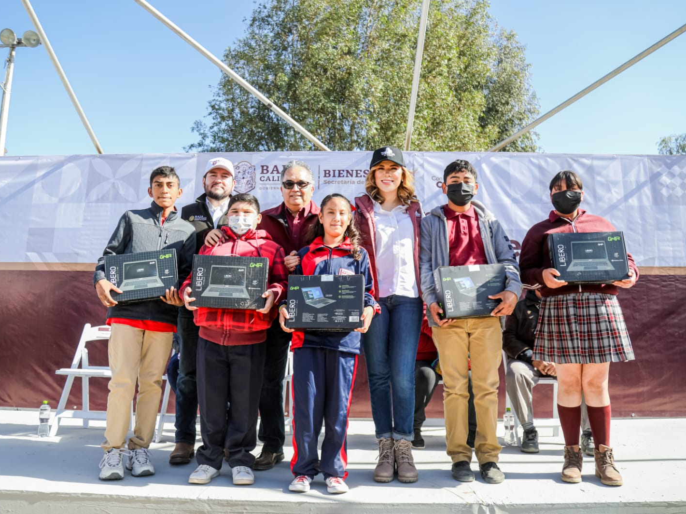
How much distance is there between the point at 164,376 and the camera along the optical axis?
384 centimetres

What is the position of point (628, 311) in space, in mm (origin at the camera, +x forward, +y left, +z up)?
(4906, -2849, -542)

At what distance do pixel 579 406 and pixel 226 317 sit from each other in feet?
7.03

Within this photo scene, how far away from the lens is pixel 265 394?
3.30 metres

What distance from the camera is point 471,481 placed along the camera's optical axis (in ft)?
9.03

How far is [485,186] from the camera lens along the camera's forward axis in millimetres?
4930

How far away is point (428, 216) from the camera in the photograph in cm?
320

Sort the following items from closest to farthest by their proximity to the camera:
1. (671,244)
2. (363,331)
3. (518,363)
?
(363,331) < (518,363) < (671,244)

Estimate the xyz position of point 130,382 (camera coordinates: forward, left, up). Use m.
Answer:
(3.01, 1.29, -0.76)

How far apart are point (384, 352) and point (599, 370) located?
125 centimetres

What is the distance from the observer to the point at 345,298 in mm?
2727

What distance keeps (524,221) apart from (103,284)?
379cm

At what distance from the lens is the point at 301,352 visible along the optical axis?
2.82 meters

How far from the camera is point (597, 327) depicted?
2.83m

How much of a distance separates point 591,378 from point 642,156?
3088 millimetres

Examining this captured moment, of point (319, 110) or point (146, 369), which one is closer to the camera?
point (146, 369)

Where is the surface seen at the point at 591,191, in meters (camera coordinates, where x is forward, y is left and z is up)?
(4.91, -2.48, 0.66)

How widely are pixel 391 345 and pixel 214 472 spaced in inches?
48.5

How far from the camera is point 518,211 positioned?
4895 millimetres

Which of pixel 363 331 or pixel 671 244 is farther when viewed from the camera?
pixel 671 244

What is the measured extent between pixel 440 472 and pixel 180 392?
183cm

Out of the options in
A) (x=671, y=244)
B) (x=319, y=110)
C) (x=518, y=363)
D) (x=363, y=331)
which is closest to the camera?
(x=363, y=331)

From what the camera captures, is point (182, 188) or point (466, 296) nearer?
point (466, 296)
